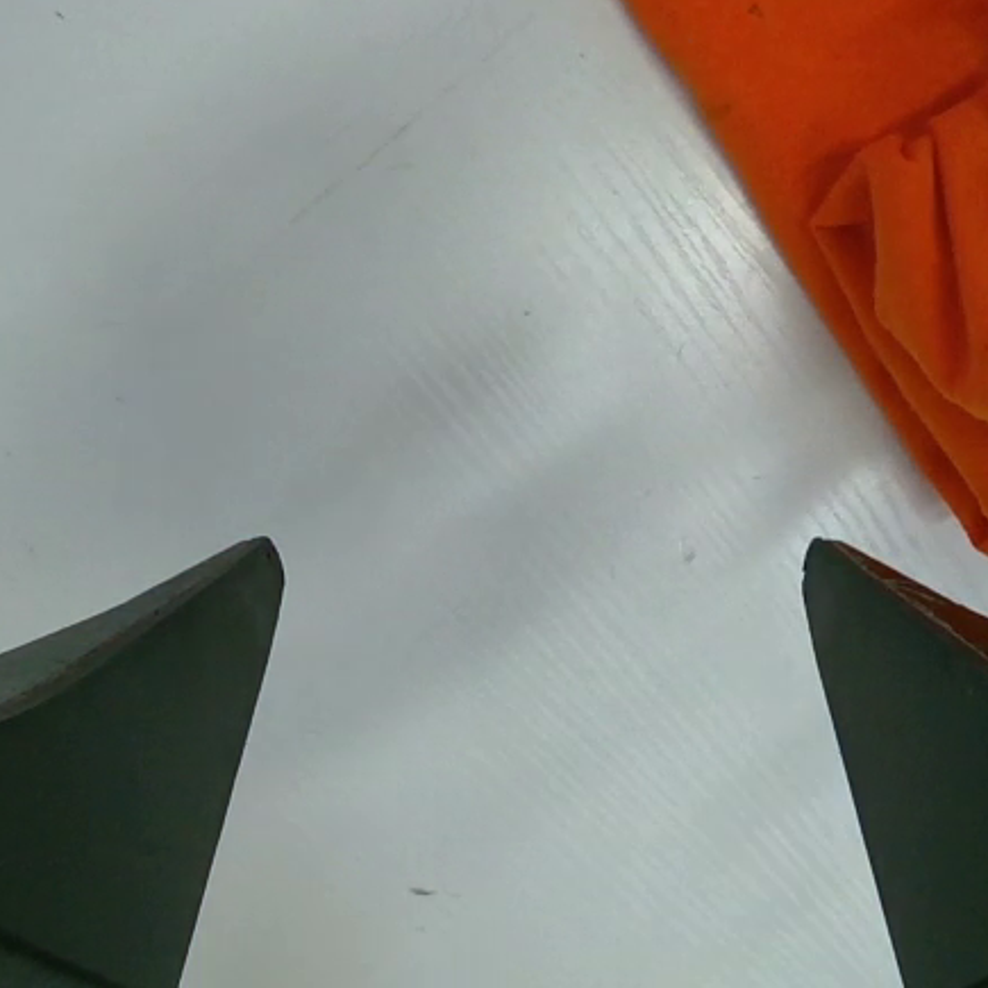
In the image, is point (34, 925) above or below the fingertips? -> Below
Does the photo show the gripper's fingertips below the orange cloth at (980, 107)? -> Yes
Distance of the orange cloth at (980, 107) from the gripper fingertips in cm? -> About 14.8 centimeters
